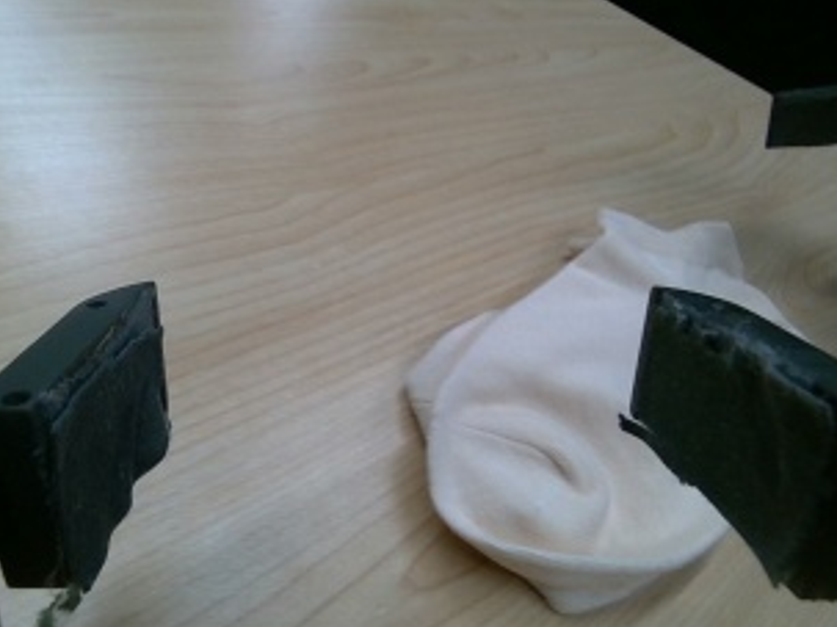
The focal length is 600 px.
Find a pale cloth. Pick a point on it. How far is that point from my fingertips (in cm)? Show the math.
Where the fingertips would meet: at (391, 349), depth ~ 11.4 cm
Pale cloth: at (562, 495), depth ~ 15.2 cm
Ahead = object depth - fingertip depth = 15.2 - 11.4 = 3.8 cm
Right of the fingertips ~ 4.7 cm
Down from the fingertips ~ 4.0 cm
Distance = sqrt(ahead**2 + right**2 + down**2) = sqrt(3.8**2 + 4.7**2 + 4.0**2) = 7.2 cm
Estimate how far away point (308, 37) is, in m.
0.331
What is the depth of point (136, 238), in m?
0.187
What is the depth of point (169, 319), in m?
0.169
